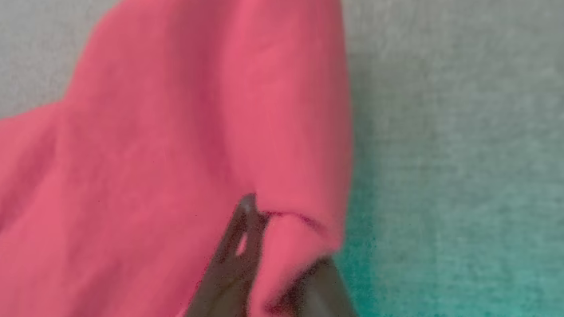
The red garment at <153, 158> sits ten centimetres from the camera.
The distance from the camera to the surface at <403, 308> is ten centimetres.
Measured point to point, the surface at <403, 308> and the red garment at <153, 158> are seven centimetres apart.
In camera coordinates, the surface at <485, 104> has a depth of ten centimetres.
In this image, the depth of the surface at <459, 166> is roughly ten centimetres.
Along the camera's viewing axis, the surface at <421, 135> is ten centimetres out.
Out of the surface at <340, 305> and the surface at <380, 85>, the one further from the camera is the surface at <380, 85>.
The distance from the camera to the surface at <3, 244> is thirteen centimetres.
